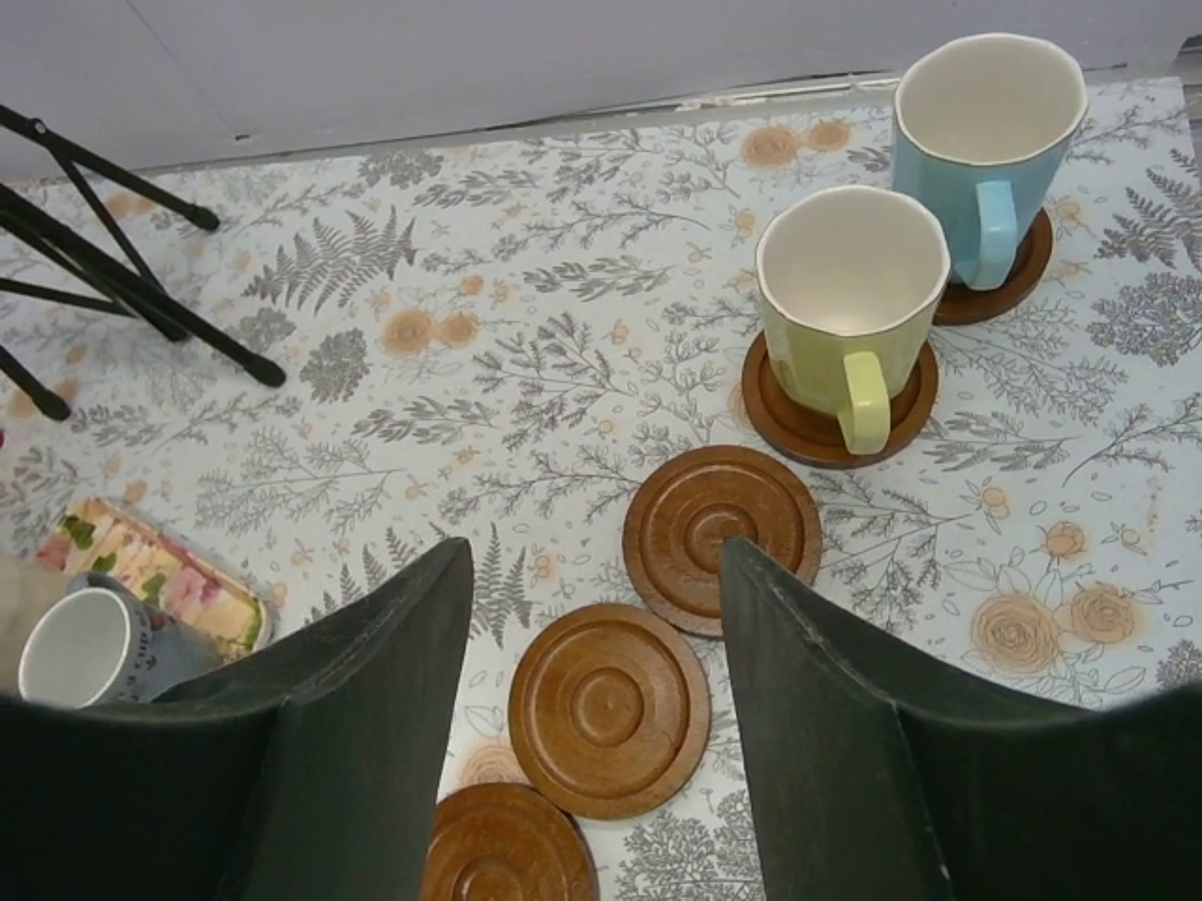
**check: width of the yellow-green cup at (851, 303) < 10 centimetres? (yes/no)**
Yes

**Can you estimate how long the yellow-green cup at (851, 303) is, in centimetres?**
Measured along its longest side, the yellow-green cup at (851, 303) is about 11.2 centimetres.

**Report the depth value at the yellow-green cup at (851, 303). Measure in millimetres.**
The yellow-green cup at (851, 303) is at a depth of 366 millimetres.

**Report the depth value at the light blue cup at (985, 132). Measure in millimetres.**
The camera sees the light blue cup at (985, 132) at a depth of 363 millimetres.

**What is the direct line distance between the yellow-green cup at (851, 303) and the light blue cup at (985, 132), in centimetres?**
The straight-line distance between the yellow-green cup at (851, 303) and the light blue cup at (985, 132) is 10.8 centimetres.

